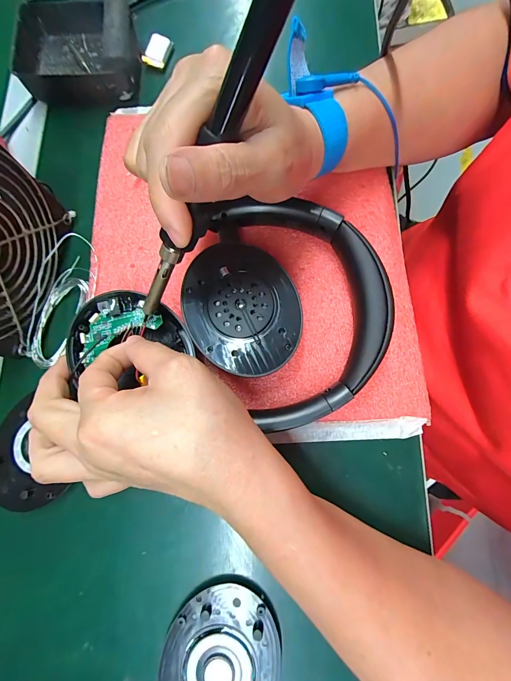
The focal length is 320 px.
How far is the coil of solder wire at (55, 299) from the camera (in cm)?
23.1
